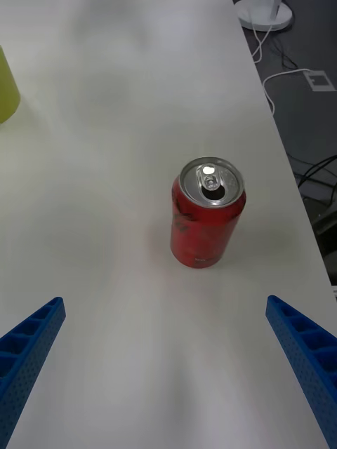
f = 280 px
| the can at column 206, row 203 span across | 0.06 m |
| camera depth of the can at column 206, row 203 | 0.22 m |
